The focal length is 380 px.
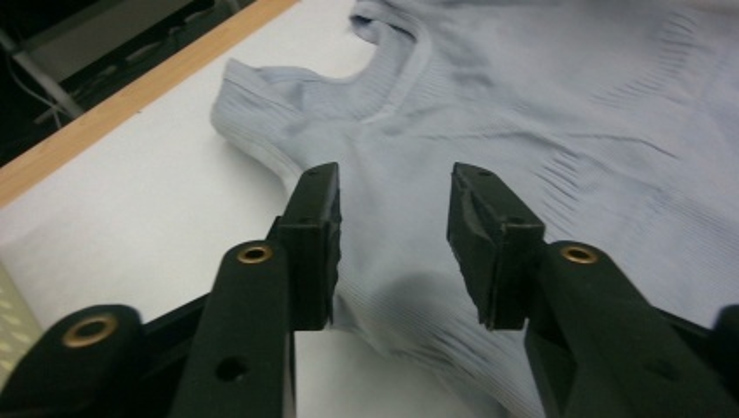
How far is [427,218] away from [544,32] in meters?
0.180

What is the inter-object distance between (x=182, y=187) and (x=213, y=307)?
8.85 inches

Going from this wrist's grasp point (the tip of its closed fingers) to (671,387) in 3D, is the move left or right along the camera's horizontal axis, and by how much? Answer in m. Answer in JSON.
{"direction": "right", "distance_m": 0.034}

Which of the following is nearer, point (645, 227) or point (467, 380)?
point (467, 380)

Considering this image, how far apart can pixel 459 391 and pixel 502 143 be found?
13.8cm

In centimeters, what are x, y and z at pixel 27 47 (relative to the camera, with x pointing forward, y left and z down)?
(120.6, 109.8, -51.8)

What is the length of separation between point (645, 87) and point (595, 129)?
0.052 meters

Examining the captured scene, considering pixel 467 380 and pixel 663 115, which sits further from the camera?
pixel 663 115

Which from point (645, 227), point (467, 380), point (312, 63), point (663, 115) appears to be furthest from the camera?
point (312, 63)

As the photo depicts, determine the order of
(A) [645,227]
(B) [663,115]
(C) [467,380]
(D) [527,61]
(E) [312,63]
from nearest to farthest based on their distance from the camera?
1. (C) [467,380]
2. (A) [645,227]
3. (B) [663,115]
4. (D) [527,61]
5. (E) [312,63]

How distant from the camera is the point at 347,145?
0.225 meters

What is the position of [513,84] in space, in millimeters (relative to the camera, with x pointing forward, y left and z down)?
(247, -94, -82)

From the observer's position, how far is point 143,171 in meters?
0.276

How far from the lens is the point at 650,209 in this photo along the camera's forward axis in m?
0.186

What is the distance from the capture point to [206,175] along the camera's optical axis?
262 millimetres

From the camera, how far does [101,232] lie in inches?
9.71

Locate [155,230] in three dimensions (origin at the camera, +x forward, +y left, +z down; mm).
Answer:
(239, 136, 14)

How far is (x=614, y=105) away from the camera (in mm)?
228

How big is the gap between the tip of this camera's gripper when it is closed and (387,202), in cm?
9.2

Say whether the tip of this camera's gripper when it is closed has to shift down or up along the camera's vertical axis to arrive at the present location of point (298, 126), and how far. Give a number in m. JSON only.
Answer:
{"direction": "up", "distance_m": 0.047}

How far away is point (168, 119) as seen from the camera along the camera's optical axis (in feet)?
1.019

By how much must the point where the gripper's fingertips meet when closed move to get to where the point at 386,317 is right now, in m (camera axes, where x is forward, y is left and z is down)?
(0.052, -0.002, 0.051)

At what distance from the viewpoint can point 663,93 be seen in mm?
227

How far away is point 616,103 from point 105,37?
1.691 meters

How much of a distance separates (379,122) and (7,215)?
27.8 cm

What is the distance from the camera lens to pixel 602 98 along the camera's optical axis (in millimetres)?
233

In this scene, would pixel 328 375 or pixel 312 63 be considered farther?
pixel 312 63
